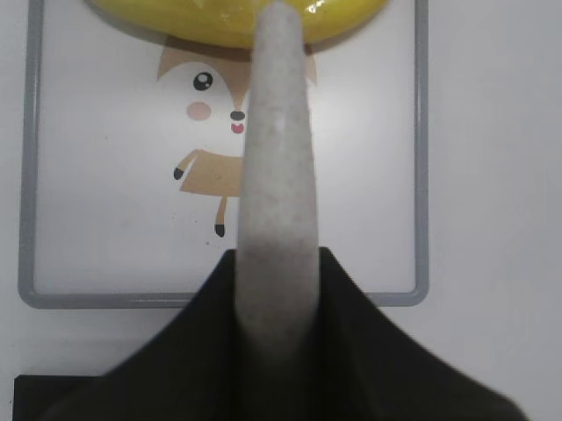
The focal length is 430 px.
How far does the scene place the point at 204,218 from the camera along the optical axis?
237 mm

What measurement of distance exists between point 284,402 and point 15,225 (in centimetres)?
21.4

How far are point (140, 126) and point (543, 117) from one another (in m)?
0.230

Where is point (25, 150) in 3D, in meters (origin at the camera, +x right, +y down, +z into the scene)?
(-0.140, -0.024, 0.237)

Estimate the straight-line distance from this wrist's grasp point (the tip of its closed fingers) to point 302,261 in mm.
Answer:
35

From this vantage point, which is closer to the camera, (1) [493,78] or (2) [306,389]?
(2) [306,389]

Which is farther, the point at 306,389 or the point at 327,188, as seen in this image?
the point at 327,188

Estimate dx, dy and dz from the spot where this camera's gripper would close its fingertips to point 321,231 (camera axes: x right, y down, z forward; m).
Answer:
(0.023, -0.004, 0.119)

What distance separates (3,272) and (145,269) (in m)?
0.078

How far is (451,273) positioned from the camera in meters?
0.245

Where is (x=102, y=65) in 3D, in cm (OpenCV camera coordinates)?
(-9.9, -7.1, 23.9)

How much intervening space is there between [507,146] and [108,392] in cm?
25.0

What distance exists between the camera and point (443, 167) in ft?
0.811

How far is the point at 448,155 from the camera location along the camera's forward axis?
248 mm

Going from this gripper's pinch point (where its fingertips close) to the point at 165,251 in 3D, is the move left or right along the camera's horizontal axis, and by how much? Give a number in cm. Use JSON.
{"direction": "left", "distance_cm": 6.3}

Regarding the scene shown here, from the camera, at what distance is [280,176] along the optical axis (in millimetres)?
91

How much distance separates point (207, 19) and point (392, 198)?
0.136 metres

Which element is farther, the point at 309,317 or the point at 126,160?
the point at 126,160

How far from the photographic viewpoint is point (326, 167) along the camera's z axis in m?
0.241

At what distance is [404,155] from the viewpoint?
0.799ft

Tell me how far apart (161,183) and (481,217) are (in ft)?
0.596

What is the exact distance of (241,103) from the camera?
0.790 feet

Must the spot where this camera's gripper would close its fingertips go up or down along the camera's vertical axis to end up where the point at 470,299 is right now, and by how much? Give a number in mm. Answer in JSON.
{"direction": "down", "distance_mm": 34}

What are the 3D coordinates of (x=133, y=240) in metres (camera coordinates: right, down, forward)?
(-0.082, 0.025, 0.236)

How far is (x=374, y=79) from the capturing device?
0.245m
